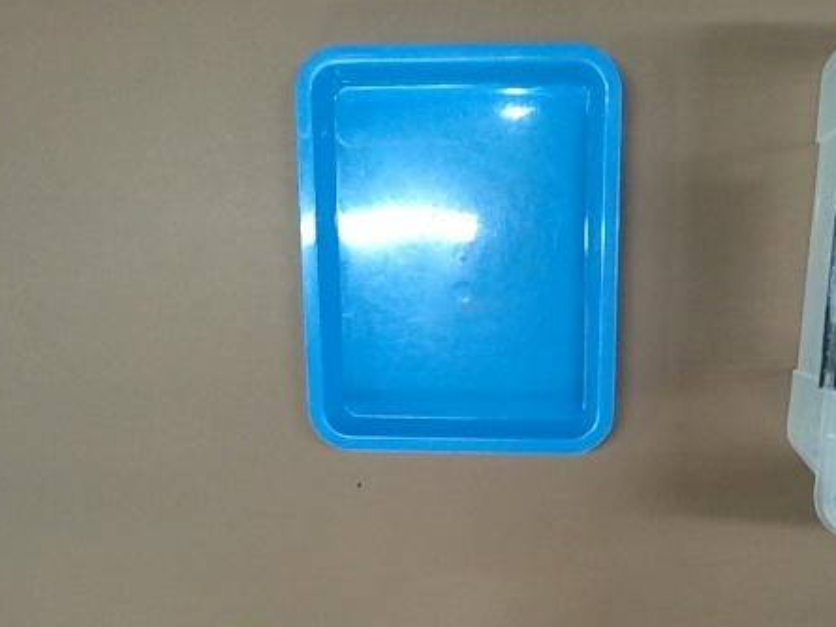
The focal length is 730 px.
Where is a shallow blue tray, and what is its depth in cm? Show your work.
Pixel: (461, 166)
Edge pixels: (459, 47), (459, 449)
Span in pixels = 449 − 47 = 402 px
Real span ≈ 33.0 cm
Depth = focal length × real span / span in pixels = 730 × 33.0 / 402 = 59.9 cm
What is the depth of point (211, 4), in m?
0.604
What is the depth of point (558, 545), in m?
0.678
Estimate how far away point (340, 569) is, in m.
0.693
